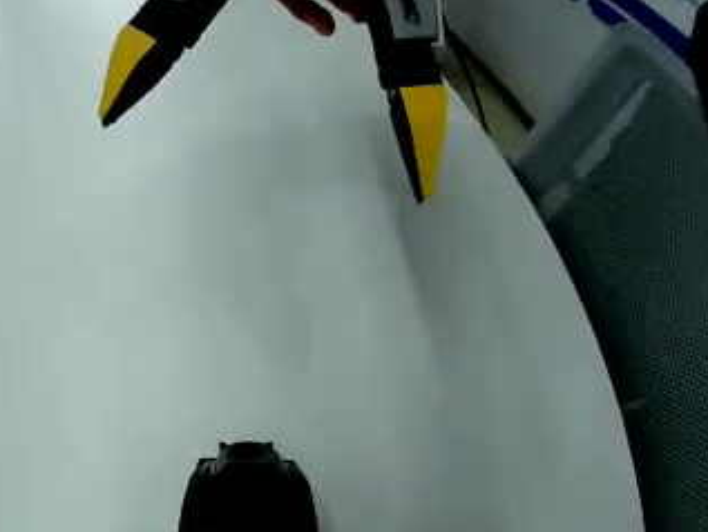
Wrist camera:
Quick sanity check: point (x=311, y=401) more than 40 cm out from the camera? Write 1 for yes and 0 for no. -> 0
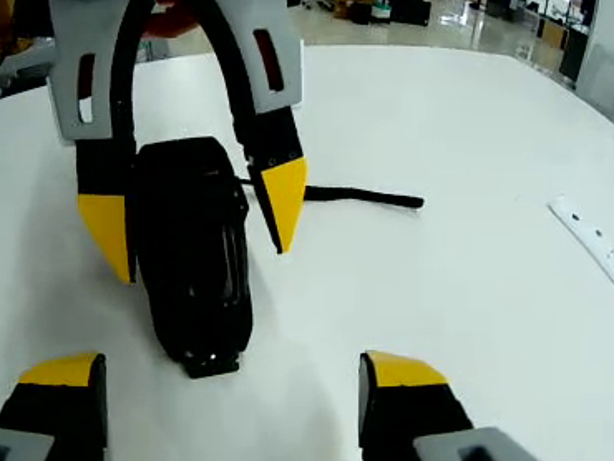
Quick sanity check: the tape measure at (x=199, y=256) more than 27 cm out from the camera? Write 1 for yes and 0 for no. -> 0
